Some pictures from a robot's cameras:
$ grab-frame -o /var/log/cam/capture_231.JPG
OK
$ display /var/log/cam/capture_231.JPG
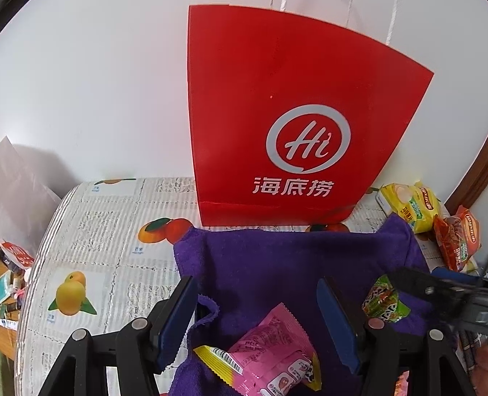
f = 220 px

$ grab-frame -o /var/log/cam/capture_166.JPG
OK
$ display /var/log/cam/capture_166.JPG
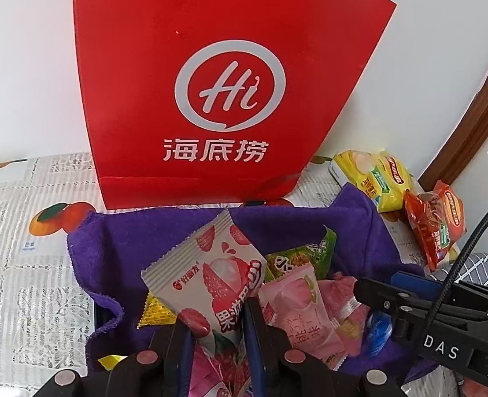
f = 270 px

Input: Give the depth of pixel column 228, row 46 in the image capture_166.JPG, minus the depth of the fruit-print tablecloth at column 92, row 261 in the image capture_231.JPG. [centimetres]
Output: -8.4
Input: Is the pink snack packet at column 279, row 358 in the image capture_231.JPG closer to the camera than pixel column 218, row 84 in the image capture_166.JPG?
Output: yes
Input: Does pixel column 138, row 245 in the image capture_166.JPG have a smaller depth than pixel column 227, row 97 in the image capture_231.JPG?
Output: no
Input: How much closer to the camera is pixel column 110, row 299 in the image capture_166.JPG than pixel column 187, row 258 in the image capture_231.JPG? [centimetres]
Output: 6.5
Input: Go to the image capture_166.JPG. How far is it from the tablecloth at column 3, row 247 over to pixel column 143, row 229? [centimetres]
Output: 16.8
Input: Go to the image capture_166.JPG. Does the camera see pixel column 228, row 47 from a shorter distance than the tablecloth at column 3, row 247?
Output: yes
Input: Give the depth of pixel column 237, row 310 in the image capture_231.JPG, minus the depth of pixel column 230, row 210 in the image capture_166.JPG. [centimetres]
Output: -4.8
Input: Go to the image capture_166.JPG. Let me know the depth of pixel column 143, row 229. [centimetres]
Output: 23.3
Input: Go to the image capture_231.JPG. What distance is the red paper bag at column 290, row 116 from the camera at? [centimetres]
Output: 18.2
